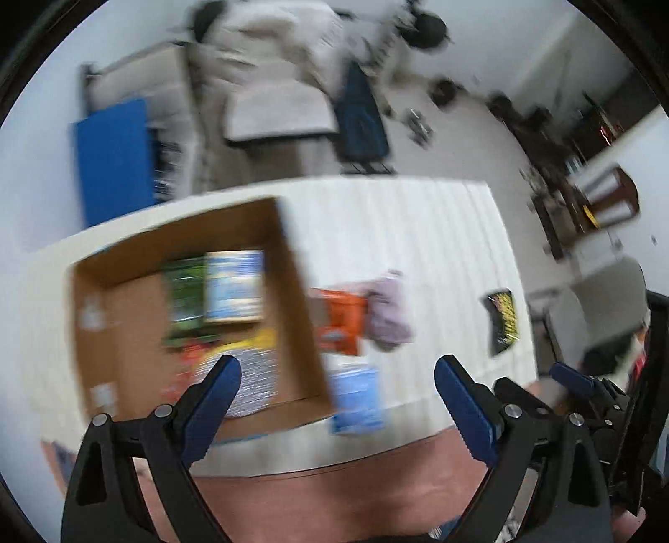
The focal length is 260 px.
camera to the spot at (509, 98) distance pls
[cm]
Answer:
~162.1 cm
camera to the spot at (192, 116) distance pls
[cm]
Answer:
~66.2 cm
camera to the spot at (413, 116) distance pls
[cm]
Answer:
~138.0 cm
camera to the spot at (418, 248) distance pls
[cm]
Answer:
~43.8 cm
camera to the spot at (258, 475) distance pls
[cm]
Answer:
~30.5 cm
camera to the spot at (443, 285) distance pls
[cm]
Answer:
~43.0 cm
